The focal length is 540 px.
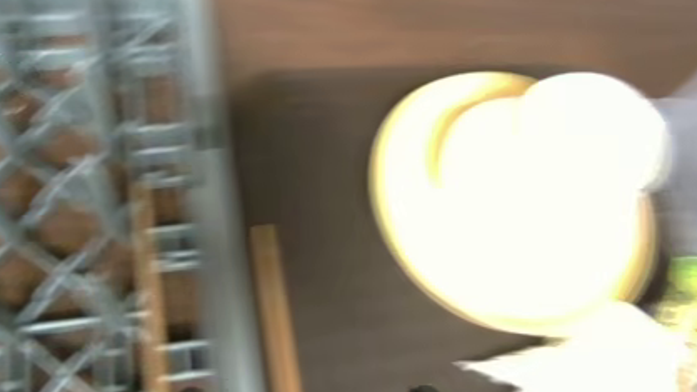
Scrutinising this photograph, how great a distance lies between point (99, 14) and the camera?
347mm

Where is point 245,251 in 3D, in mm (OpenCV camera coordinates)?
(-62, 33, 321)

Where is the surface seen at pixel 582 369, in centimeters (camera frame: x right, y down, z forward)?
(13.9, 10.3, 32.8)

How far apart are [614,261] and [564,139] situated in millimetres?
112

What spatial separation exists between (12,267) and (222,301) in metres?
0.13

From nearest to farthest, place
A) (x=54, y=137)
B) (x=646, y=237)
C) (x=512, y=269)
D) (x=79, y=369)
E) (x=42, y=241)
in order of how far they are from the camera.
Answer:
1. (x=79, y=369)
2. (x=42, y=241)
3. (x=54, y=137)
4. (x=512, y=269)
5. (x=646, y=237)

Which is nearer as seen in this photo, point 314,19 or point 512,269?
point 512,269

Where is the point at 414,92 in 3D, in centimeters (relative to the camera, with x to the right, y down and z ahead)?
(4.7, -7.5, 40.3)

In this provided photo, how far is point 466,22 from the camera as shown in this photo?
454 millimetres

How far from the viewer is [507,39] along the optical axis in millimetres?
457

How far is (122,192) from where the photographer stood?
312mm

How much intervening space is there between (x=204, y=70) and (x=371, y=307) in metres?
0.17

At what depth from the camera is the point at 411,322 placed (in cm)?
33.0

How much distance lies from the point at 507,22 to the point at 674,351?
0.28 m

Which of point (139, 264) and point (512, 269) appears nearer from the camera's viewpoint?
point (139, 264)

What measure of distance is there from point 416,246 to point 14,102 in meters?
0.27

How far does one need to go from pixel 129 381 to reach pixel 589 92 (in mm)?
300

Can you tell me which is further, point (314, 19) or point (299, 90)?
point (314, 19)

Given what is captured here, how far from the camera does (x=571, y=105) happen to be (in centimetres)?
32.1

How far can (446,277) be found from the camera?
34.4cm

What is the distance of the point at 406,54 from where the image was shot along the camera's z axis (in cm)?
42.5

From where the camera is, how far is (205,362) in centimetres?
27.7

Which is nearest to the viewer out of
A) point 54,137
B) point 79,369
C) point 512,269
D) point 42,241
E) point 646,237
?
point 79,369
